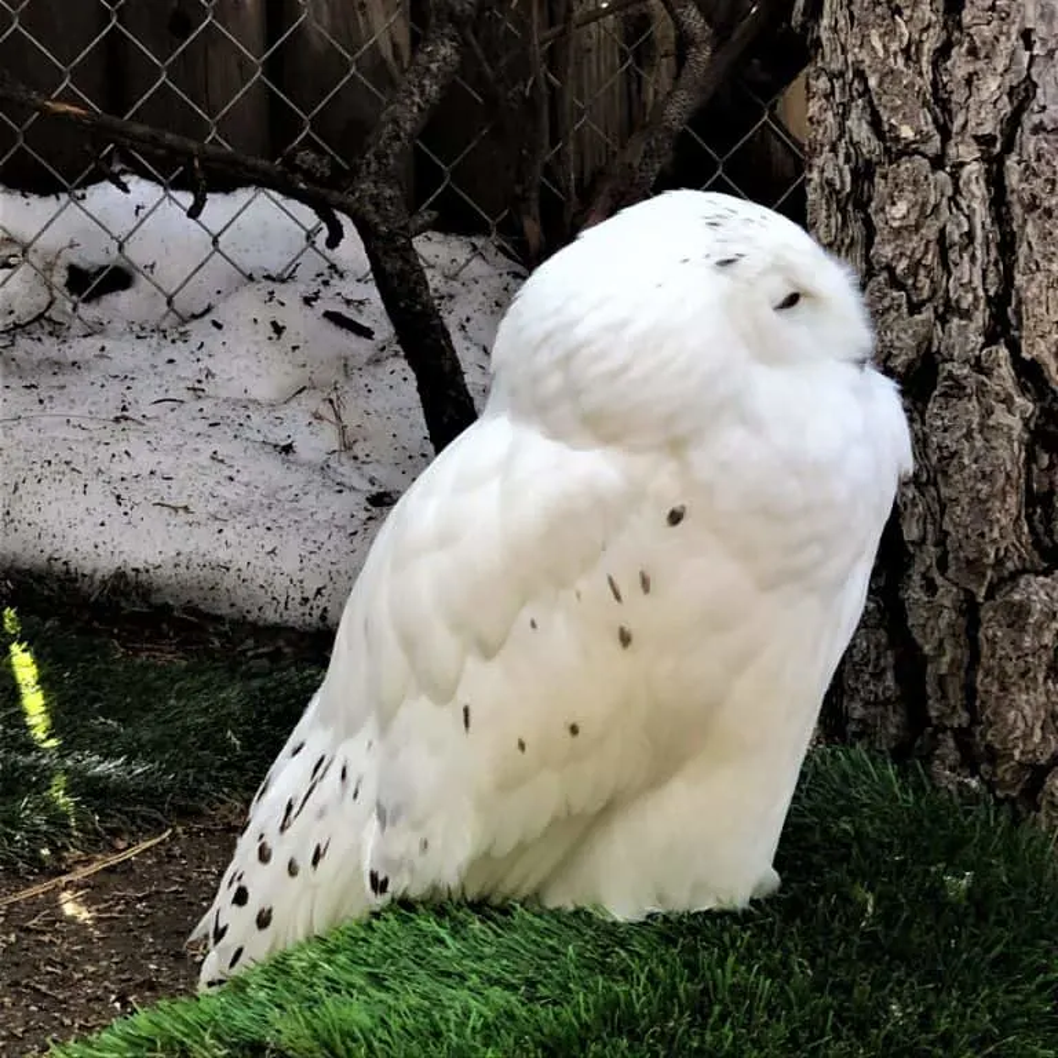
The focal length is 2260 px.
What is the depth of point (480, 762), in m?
1.25
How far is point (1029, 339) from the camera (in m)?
1.39
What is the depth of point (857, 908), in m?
1.32
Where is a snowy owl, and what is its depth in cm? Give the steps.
Location: (595, 599)
Endpoints: (210, 985), (827, 258)
Size in pixels = √((827 - 210)² + (985 - 258)²) = 954 px
Physical size ≈ 52.0 cm
Depth = focal length · physical size / size in pixels = 2260 · 52.0 / 954 = 123.2 cm
